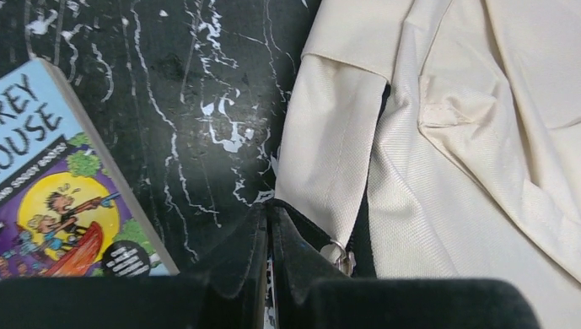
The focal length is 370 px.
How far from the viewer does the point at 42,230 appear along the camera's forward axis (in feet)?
0.72

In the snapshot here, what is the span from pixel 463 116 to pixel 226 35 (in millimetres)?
173

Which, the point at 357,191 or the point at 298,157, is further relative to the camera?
the point at 298,157

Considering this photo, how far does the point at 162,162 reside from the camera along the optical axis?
0.25 meters

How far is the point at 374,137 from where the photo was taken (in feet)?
0.62

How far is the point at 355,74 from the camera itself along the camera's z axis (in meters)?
0.21

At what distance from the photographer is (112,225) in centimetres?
22.4

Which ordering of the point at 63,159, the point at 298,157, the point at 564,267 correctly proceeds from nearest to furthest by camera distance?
the point at 298,157 < the point at 63,159 < the point at 564,267

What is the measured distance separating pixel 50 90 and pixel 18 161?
0.159ft

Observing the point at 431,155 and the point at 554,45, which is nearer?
the point at 431,155

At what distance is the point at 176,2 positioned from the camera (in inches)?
10.09

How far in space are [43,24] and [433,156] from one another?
27.3 centimetres

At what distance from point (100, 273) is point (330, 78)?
188 millimetres

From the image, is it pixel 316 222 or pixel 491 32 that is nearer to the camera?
pixel 316 222

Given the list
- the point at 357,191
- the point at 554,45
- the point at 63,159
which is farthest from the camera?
the point at 554,45

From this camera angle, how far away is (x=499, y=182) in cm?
24.6

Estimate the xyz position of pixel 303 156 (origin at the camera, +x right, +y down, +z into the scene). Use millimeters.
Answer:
(7, -4, 191)

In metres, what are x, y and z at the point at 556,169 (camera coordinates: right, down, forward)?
(0.195, 0.004, 0.274)

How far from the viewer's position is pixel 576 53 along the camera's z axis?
0.964 feet

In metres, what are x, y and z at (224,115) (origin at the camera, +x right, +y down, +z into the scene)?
(-0.048, -0.035, 0.262)

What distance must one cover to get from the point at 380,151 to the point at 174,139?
0.15 m

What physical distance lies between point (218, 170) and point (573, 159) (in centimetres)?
27.1

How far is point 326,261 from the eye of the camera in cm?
8.5
